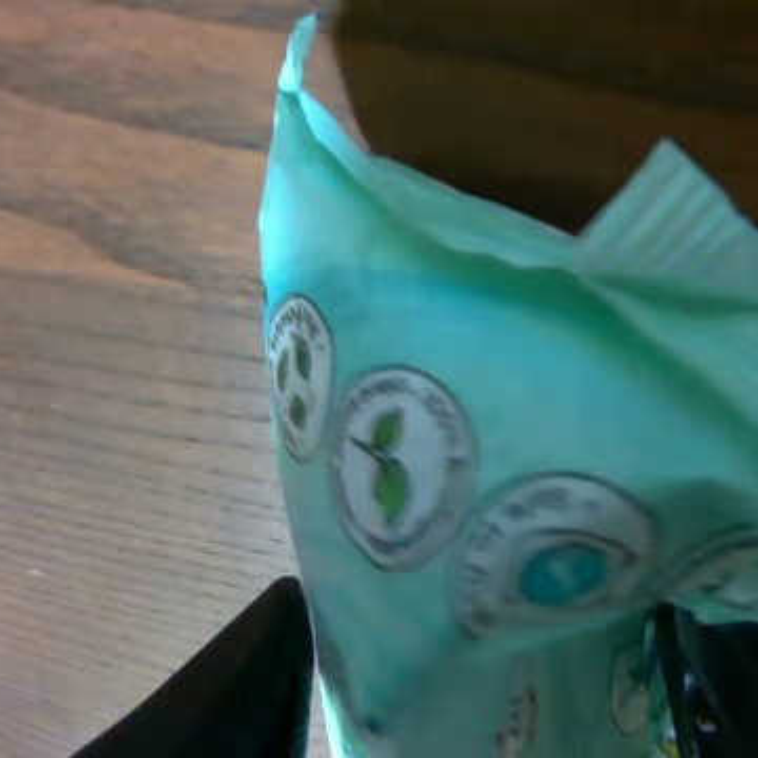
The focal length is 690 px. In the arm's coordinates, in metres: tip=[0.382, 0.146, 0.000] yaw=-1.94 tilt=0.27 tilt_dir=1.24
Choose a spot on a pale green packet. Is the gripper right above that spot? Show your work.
Pale green packet: pixel (586, 441)
Spot straight below the gripper: (464, 627)
Error right in the picture ≈ 0.015 m
Error up in the picture ≈ 0.038 m
Picture right, in the arm's axes = (cos(yaw), sin(yaw)) = (cos(-1.94), sin(-1.94)) = (-0.361, -0.933)
Picture up, in the arm's axes = (-sin(yaw), cos(yaw)) = (0.933, -0.361)
Move = error right × picture right + error up × picture up = 0.015 × (-0.361, -0.933) + 0.038 × (0.933, -0.361) = (0.030, -0.028) m
Target = tip + move = (0.382, 0.146) + (0.030, -0.028) = (0.412, 0.118) m
Distance to move = √(0.030² + (-0.028)²) = 0.041 m
Lined up (within 0.02 m)? 0.041 ≥ 0.02, so no
